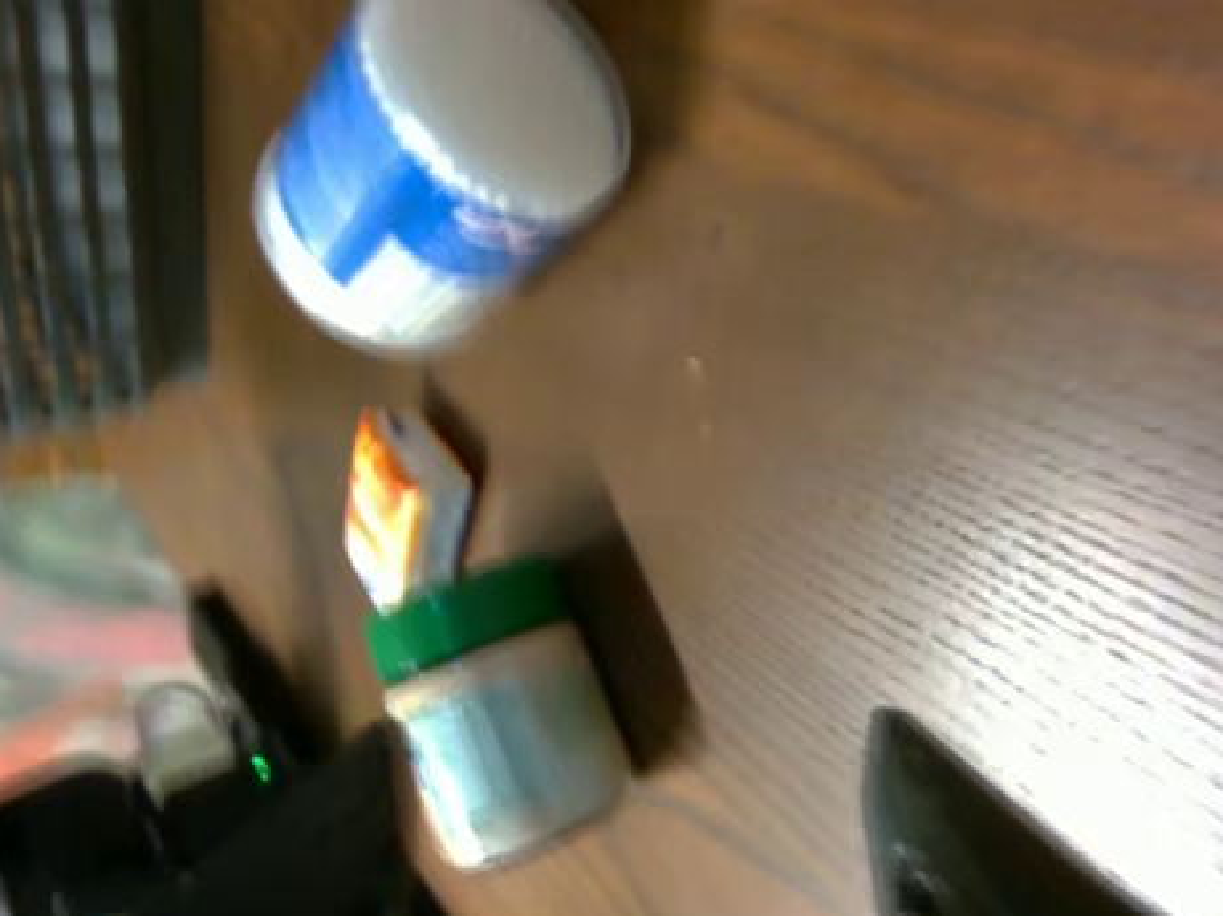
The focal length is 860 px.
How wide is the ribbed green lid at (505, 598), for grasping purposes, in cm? 2.1 centimetres, roughly.
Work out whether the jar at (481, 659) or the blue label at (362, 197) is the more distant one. The jar is further.
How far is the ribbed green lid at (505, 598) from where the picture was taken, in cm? It's about 26.3 centimetres away.
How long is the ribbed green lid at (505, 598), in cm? Somewhere around 6.2 centimetres.
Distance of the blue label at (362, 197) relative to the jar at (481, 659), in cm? Roughly 13.3 centimetres in a straight line.
